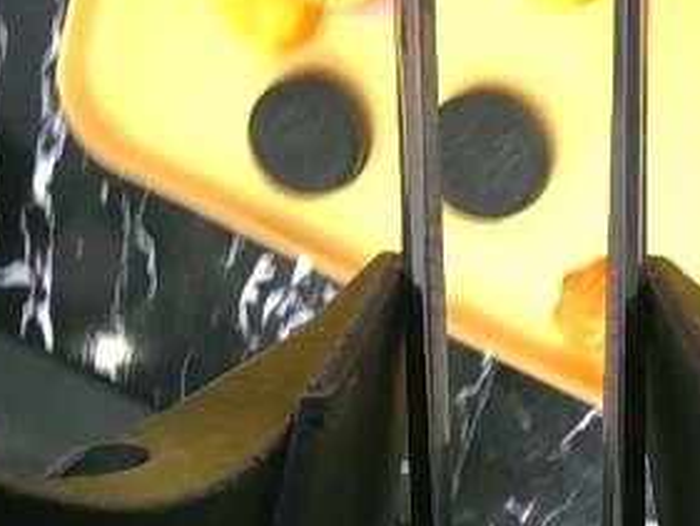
How far off is pixel x=320, y=472 from whoever took this picture?
3.5 inches.
Which is farther from the spot the photo was taken from, pixel x=128, y=300 or pixel x=579, y=163?
Pixel x=128, y=300.
Q: distance between pixel x=115, y=63 and pixel x=698, y=392?
13.6 inches.
